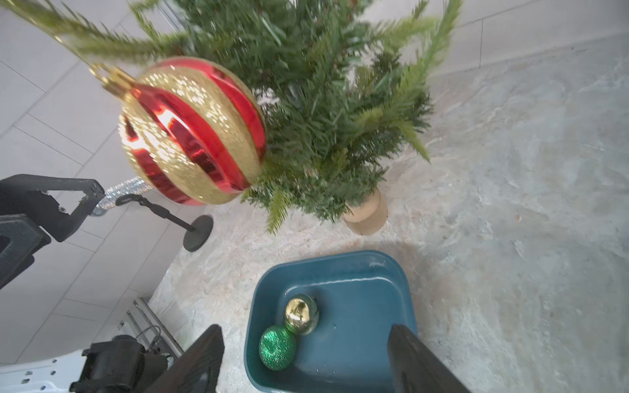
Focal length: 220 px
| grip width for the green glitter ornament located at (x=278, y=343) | 6 cm |
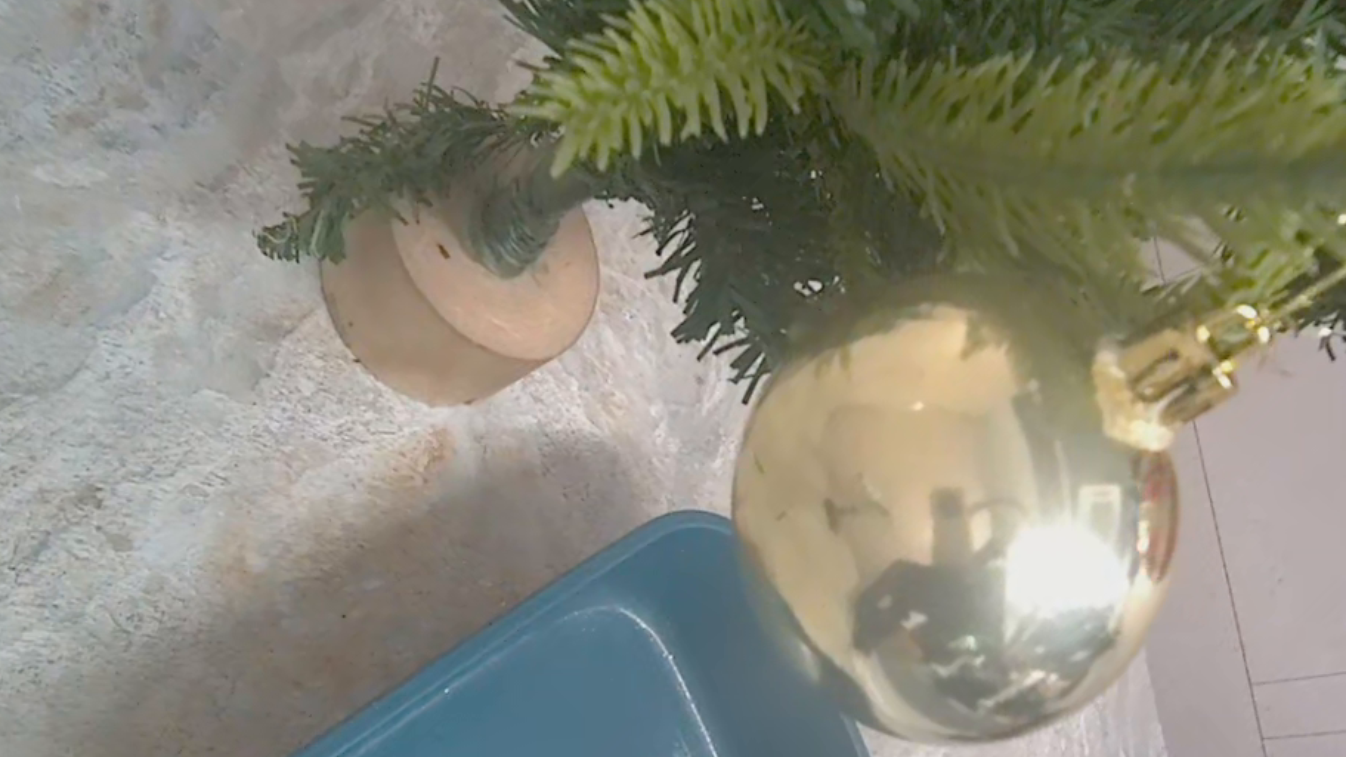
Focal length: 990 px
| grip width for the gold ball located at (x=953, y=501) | 5 cm |
